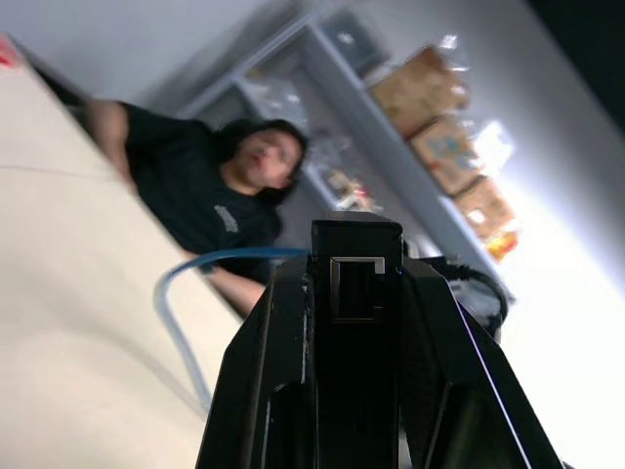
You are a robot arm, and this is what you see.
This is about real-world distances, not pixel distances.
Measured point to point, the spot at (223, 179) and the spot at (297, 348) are 41.9 inches apart.
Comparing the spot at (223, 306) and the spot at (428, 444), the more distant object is the spot at (223, 306).
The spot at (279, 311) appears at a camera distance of 2.8 inches.
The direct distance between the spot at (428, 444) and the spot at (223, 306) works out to 25.0 inches.
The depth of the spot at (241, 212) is 42.9 inches.
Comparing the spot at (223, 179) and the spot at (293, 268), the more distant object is the spot at (223, 179).
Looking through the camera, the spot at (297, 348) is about 2.4 inches away.
